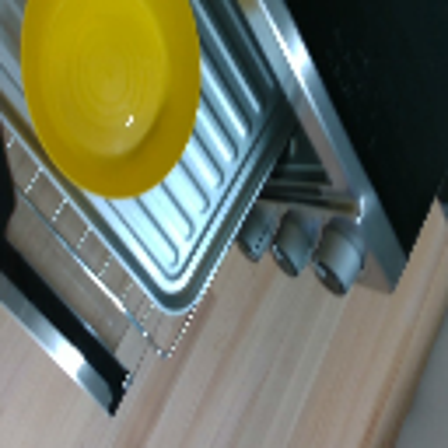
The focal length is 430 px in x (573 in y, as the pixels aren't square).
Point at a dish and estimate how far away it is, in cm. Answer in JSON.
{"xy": [110, 89], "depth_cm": 34.0}
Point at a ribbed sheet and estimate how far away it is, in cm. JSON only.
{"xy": [229, 166], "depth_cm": 38.3}
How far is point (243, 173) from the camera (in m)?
0.39
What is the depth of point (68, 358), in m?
0.38
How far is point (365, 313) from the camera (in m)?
0.61
